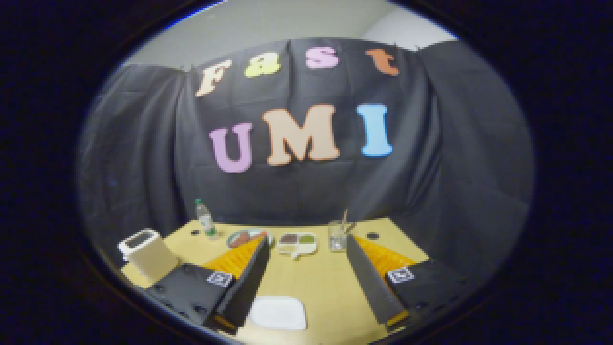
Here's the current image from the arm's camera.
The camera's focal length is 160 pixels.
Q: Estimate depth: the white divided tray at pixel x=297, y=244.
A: About 0.569 m.
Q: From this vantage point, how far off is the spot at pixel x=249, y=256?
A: About 0.098 m.
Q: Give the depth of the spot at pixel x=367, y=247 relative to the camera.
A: About 0.112 m.
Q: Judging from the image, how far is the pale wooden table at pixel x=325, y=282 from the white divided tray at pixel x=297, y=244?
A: About 0.227 m.
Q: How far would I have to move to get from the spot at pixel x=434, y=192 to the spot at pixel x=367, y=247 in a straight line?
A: About 0.804 m.
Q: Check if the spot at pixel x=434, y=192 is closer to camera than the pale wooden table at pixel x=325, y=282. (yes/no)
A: No.
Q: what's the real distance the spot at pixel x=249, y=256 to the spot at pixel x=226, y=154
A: About 0.802 m.
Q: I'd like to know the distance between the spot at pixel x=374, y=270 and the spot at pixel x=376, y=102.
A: About 0.775 m.
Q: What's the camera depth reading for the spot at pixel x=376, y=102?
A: About 0.618 m.
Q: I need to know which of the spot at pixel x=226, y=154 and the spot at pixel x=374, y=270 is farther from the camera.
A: The spot at pixel x=226, y=154.
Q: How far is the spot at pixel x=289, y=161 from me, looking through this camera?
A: About 0.734 m.
